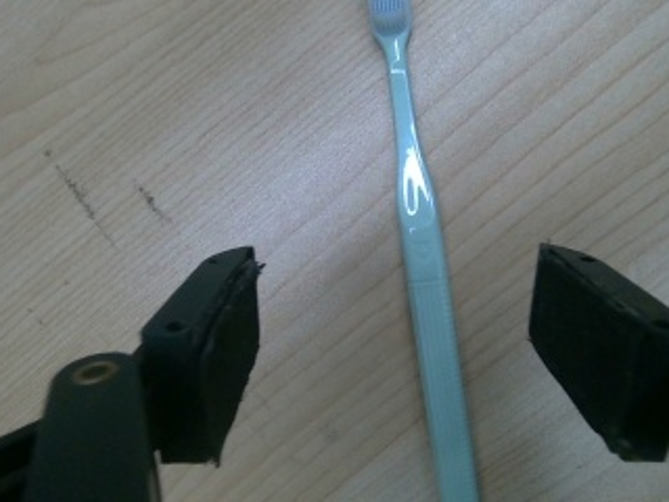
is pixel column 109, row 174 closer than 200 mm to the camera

yes

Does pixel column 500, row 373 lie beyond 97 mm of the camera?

yes

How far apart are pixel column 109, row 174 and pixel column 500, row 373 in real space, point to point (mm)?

149 mm

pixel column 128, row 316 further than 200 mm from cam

no

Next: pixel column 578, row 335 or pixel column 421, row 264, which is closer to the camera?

pixel column 578, row 335

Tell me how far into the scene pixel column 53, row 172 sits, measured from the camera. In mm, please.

165 mm

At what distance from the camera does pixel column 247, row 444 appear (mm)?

162 mm

